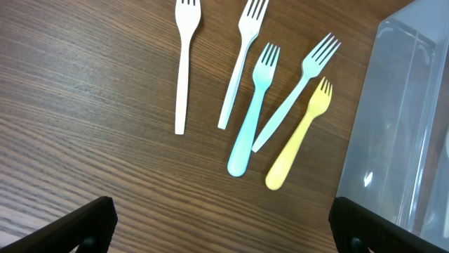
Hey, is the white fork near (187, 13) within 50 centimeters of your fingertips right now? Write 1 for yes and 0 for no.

1

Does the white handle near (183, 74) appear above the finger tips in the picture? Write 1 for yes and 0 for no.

1.

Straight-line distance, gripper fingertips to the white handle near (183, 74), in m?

0.183 meters from the fingertips.

